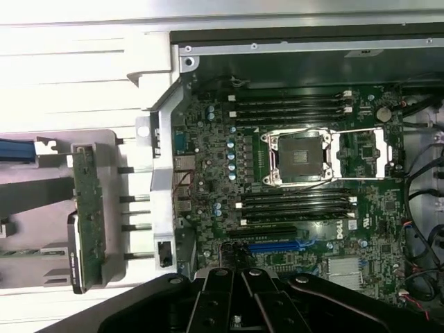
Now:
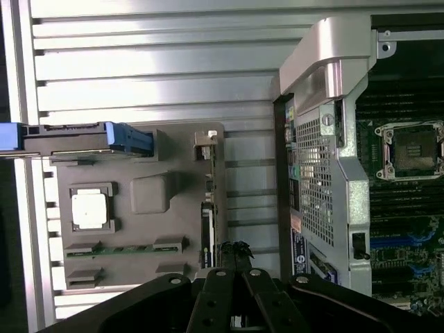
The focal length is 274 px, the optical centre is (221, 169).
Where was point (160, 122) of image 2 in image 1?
[54, 129]
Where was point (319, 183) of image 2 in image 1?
hidden
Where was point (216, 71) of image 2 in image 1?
[108, 79]
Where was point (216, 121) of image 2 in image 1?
[108, 129]
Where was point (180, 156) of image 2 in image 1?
hidden
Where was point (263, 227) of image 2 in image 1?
hidden
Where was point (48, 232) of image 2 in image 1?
out of view
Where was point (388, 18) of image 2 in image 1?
[187, 33]
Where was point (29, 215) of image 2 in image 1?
out of view
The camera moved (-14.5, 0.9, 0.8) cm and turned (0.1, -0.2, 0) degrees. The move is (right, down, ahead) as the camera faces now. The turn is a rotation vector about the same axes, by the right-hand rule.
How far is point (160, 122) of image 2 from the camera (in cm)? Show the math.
Same point in image 1: (54, 129)
Lens distortion: small
With the camera's turn undone = (54, 129) rotated by (-0.1, 0.2, 0) degrees = (55, 130)
Shift in x = 55 - 160 = -105 px
Pixels from centre = 55 - 221 = -166 px
Depth = (focal length * move right - pixels from centre * move ahead) / shift = (274 * (-14.5) - (-166) * 0.8) / (-105) = (-3973 - (-132.8)) / (-105) = -3840.2 / (-105) = 36.6 cm
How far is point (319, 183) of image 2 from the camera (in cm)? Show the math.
Same point in image 1: hidden, so can't triangulate
Estimated depth ~ 25.1 cm
